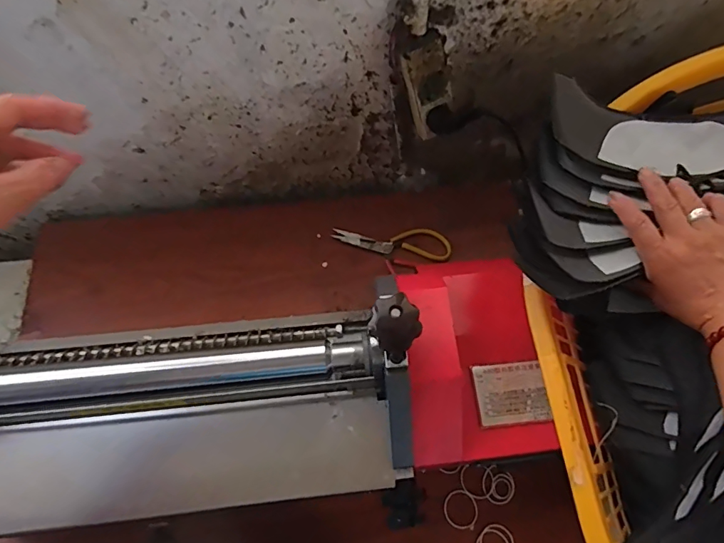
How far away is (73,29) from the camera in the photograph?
0.55 meters

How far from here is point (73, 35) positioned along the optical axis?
0.56 metres

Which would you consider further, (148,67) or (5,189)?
(148,67)

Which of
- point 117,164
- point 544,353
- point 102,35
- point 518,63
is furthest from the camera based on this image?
point 117,164

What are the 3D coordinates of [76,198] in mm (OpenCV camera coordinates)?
(-465, -117, 800)

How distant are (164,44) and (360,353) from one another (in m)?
0.44

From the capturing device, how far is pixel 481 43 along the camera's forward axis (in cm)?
61.4

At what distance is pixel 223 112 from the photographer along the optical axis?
0.67m

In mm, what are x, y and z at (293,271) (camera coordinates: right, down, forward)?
(-109, 3, 762)

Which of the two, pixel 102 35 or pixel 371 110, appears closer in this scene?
pixel 102 35

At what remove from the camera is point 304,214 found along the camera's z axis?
815 mm

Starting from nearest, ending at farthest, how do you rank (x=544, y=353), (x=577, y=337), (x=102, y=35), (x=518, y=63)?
(x=544, y=353) < (x=577, y=337) < (x=102, y=35) < (x=518, y=63)

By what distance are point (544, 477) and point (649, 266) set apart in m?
0.34

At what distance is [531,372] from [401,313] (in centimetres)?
20.0

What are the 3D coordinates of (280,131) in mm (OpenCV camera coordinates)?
(-121, -211, 719)

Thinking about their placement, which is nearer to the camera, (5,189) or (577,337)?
(5,189)

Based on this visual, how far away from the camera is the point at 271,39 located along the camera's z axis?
0.58 metres

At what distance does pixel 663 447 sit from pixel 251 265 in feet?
2.06

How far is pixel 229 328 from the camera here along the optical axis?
571 mm

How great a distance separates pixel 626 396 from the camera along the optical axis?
440 millimetres

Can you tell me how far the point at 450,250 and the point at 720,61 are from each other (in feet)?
1.39

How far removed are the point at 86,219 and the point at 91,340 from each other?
1.126 feet

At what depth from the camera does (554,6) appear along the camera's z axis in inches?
22.66
